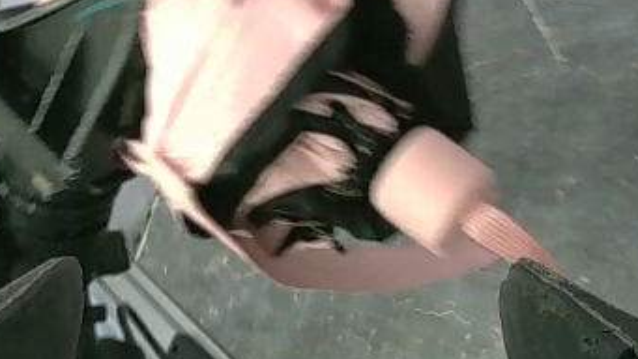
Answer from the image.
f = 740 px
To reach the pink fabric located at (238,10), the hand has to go left.
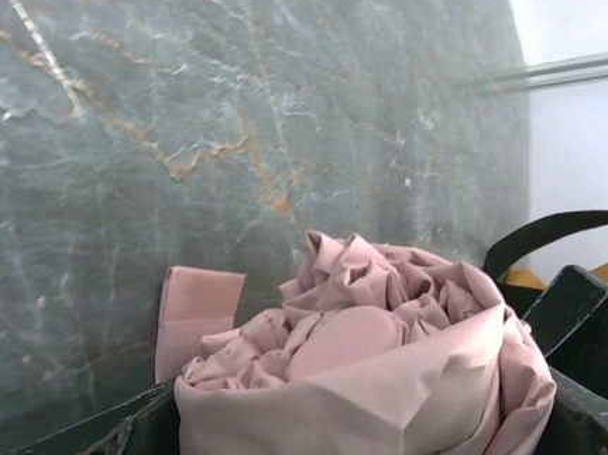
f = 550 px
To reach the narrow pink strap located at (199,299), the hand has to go left.
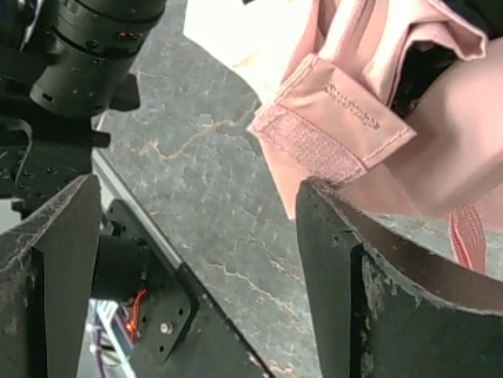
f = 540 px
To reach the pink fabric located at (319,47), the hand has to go right.
